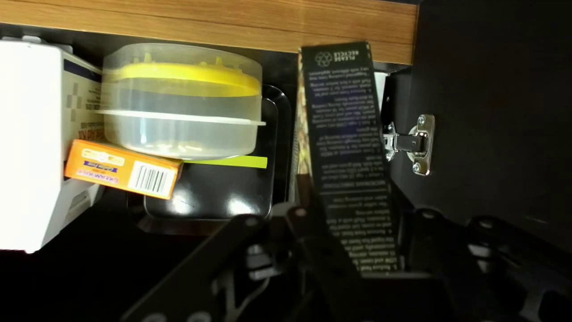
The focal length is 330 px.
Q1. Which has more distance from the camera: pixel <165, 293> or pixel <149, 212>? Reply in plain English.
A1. Pixel <149, 212> is farther.

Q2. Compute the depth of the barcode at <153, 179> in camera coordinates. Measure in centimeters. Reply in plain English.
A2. The camera is 34.8 centimetres from the barcode at <153, 179>.

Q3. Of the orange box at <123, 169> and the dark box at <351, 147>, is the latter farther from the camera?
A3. No.

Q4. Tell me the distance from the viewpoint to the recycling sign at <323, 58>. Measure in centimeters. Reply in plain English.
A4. 15.2 centimetres from the camera.

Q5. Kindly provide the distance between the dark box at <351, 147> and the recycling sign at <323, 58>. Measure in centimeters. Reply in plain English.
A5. 4.5 centimetres or so.

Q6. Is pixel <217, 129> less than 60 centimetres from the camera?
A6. Yes.

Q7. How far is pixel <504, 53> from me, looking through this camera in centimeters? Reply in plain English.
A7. Looks like 21.1 centimetres.

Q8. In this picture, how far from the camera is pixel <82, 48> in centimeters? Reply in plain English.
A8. The camera is 34.3 centimetres from pixel <82, 48>.

